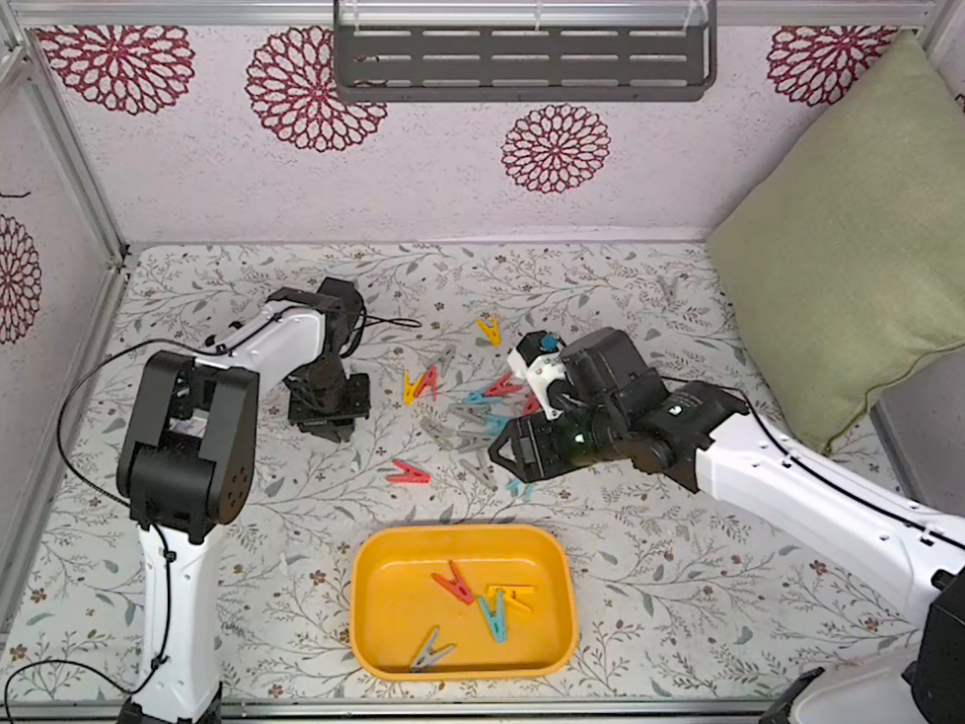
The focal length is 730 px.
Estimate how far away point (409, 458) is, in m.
0.990
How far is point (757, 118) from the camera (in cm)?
112.0
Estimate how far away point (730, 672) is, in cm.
81.8
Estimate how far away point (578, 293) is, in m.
1.185
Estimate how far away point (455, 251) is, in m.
1.242
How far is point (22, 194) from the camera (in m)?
0.911
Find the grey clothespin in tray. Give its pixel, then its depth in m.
(429, 657), 0.817 m
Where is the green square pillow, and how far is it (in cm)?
(895, 230), 87.3 cm
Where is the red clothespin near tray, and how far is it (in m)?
(411, 474), 0.967 m
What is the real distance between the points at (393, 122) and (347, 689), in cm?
76.3
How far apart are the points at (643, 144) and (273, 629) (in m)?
0.865
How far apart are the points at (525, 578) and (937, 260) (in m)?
0.596
